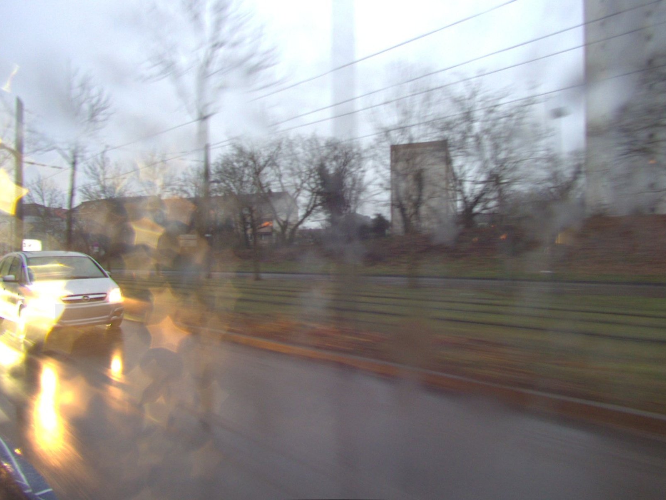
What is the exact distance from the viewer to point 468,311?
969 centimetres

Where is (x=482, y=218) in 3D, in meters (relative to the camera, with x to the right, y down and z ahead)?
(11.10, -2.30, 30.57)

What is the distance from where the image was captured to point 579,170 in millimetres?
25506

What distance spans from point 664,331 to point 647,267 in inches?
638

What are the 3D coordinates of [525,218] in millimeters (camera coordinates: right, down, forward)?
(13388, -2159, 28622)

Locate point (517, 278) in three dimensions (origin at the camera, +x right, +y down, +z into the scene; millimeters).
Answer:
(9648, 1454, 21525)

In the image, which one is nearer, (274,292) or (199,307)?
(199,307)

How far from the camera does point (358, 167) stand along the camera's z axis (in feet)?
119

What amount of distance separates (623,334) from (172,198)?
29.5 metres

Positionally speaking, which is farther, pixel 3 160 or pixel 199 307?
pixel 3 160

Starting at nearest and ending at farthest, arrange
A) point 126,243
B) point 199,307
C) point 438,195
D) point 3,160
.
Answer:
point 199,307, point 3,160, point 438,195, point 126,243

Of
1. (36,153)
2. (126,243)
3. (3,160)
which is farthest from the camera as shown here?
(126,243)

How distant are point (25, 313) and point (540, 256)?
941 inches

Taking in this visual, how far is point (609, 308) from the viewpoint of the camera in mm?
9772

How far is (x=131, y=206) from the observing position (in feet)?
120

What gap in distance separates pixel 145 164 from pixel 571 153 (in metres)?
27.8

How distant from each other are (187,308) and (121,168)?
30.5 metres

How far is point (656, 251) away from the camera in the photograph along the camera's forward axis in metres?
20.4

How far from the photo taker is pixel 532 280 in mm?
20919

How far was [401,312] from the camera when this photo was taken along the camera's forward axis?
9.59 metres

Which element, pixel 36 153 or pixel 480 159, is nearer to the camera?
pixel 36 153

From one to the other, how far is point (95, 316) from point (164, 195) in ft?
74.9

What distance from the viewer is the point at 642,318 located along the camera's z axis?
8.04 m
